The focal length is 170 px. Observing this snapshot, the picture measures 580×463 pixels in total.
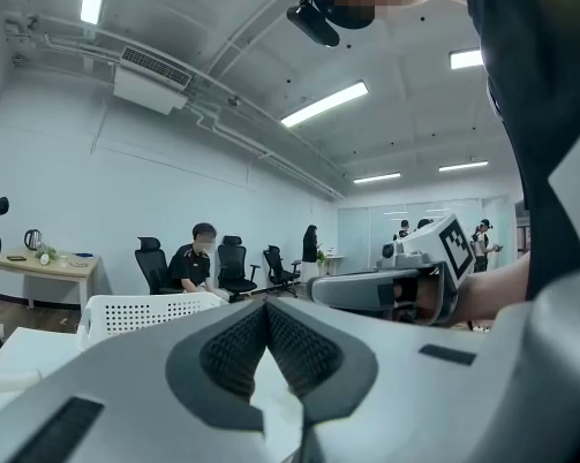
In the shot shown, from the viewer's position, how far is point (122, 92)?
1.175m

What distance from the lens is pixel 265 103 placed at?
2752mm

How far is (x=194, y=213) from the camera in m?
2.564

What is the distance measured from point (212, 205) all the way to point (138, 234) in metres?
1.296

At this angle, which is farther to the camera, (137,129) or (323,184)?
(323,184)

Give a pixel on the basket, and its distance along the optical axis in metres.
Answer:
[145,315], 0.375 metres

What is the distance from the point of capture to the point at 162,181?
2110 mm

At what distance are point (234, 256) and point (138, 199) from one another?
176.7 centimetres

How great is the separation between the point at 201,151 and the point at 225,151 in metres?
0.514

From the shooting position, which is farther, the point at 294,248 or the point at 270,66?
the point at 294,248

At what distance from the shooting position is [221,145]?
9.484 feet

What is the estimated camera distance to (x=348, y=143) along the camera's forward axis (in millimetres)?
4197

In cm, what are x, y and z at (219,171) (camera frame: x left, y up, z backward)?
(128.1, 110.7, -288.7)

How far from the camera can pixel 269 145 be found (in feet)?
11.077

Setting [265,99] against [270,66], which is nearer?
[270,66]

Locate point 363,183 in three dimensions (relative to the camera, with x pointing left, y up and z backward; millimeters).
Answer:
(-2547, 1580, -5664)

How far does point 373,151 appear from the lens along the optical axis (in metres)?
4.372

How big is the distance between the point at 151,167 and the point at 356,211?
5.678m
